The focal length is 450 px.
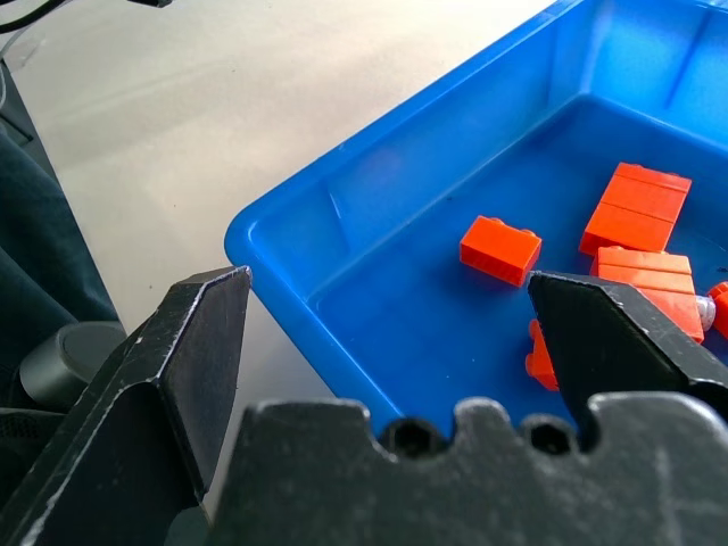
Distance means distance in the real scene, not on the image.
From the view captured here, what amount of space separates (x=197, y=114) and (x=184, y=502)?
0.335 m

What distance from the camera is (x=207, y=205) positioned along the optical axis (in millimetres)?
283

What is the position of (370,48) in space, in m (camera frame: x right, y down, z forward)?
(0.010, -0.178, 0.354)

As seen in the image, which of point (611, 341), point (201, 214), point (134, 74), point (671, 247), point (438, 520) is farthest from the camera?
point (134, 74)

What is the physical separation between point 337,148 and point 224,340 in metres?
0.121

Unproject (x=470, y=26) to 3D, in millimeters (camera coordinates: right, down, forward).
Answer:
(86, -188, 340)

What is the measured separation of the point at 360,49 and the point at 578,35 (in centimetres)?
17.7

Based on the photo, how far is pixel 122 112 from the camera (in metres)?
0.370

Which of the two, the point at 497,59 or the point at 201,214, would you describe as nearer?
the point at 497,59

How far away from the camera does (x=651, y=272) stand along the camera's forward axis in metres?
0.167

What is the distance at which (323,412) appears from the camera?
5.4 cm

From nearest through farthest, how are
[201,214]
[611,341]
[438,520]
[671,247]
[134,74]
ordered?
1. [438,520]
2. [611,341]
3. [671,247]
4. [201,214]
5. [134,74]

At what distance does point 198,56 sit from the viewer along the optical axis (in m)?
0.400

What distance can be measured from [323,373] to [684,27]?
229 mm

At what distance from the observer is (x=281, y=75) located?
1.164 feet

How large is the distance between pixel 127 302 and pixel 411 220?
0.538 feet

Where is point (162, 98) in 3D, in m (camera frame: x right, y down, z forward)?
(-0.163, -0.145, 0.370)

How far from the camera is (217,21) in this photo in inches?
17.07

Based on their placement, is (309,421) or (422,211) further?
(422,211)

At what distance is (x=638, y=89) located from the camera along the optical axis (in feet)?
0.776

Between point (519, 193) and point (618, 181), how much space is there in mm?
45

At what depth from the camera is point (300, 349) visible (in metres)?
0.140

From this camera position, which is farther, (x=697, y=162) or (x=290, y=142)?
(x=290, y=142)
